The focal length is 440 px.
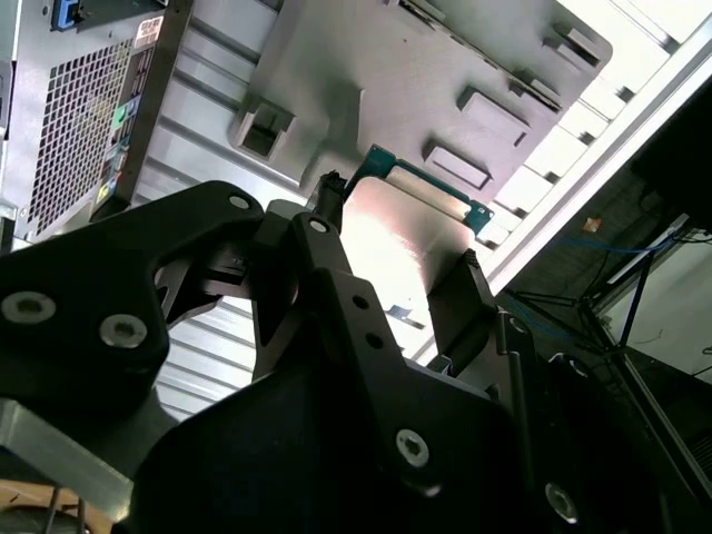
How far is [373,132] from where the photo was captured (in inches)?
13.51

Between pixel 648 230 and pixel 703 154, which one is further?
pixel 648 230

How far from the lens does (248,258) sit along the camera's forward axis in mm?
112

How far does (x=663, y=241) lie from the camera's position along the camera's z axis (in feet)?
3.502

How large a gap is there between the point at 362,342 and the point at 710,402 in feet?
6.654

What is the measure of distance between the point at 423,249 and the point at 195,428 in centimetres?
11.1

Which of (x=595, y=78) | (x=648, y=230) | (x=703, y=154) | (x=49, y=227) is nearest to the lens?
(x=49, y=227)

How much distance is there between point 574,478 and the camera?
77 mm

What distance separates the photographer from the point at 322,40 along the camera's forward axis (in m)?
0.306

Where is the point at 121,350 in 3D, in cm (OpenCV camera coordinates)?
(-3.4, 1.3, 6.4)

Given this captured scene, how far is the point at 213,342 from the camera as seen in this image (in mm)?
512

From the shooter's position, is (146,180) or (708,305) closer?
(146,180)

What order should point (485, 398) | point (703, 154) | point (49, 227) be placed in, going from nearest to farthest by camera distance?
point (485, 398)
point (49, 227)
point (703, 154)

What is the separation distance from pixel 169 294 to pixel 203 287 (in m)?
0.017

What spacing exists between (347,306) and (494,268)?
0.359 metres

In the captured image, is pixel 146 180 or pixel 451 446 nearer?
pixel 451 446

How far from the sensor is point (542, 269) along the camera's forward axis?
1.409m

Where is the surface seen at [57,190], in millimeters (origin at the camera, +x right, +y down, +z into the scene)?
(-171, -42, 252)

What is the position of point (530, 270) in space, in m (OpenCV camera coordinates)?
(0.566, 0.024, 1.415)

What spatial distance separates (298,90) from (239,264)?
0.249 m

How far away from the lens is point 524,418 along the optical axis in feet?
0.277

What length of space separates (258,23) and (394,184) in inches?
8.44

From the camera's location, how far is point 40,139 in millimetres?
207
